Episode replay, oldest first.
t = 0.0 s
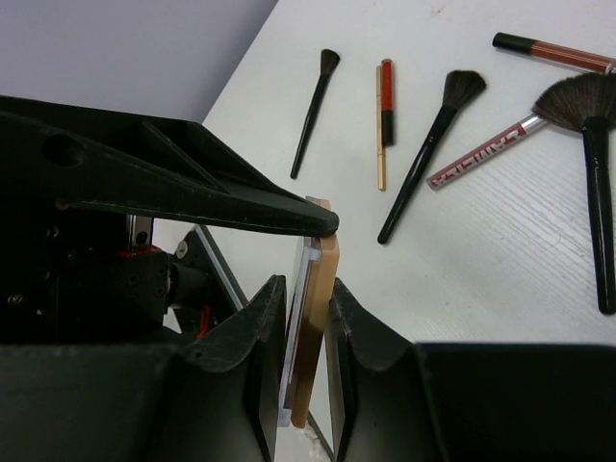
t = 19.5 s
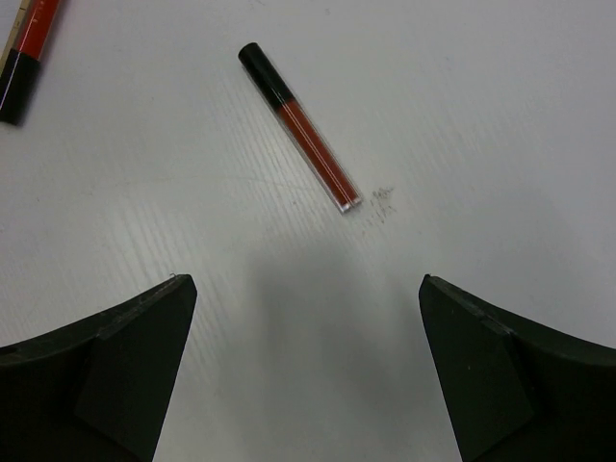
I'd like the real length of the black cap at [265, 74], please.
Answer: 4 cm
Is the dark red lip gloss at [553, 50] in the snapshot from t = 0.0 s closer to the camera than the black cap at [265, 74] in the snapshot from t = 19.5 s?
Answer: no
